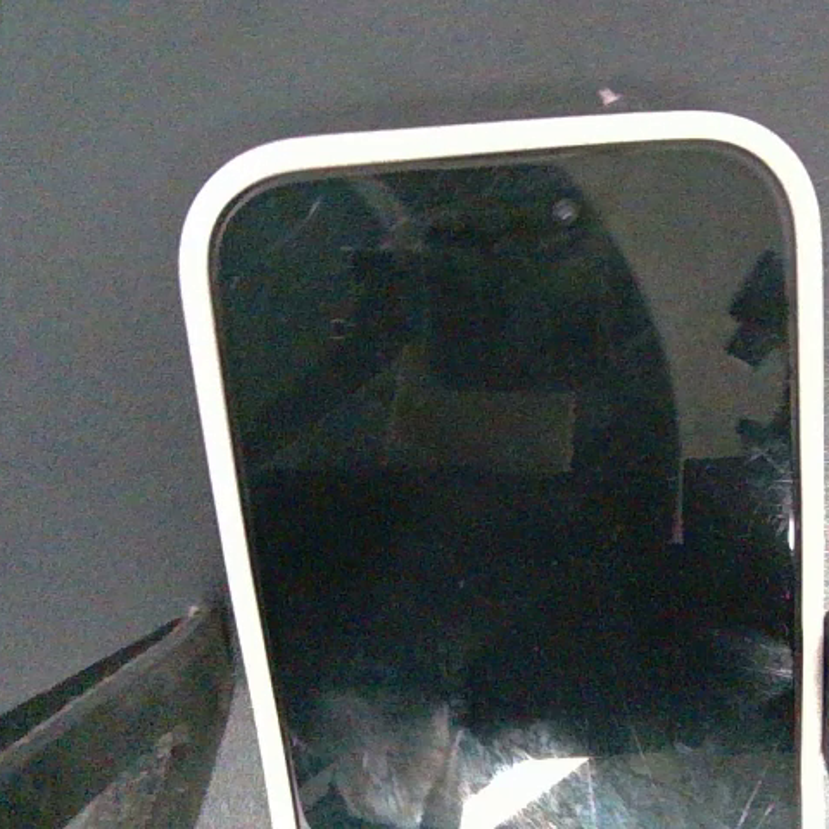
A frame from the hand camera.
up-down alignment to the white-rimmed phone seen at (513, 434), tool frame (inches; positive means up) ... 1.3
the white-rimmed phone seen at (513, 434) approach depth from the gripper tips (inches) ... 0.2
